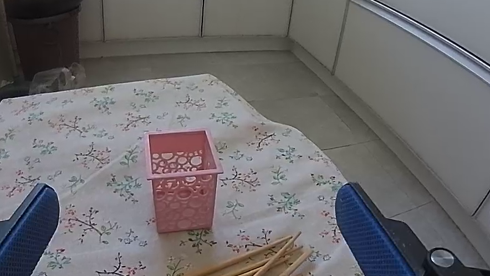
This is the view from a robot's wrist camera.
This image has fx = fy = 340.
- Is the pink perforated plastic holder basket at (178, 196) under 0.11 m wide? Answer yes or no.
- yes
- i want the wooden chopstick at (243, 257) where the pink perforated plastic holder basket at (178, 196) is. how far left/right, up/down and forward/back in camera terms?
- 0.072 m left, 0.075 m up, 0.000 m forward
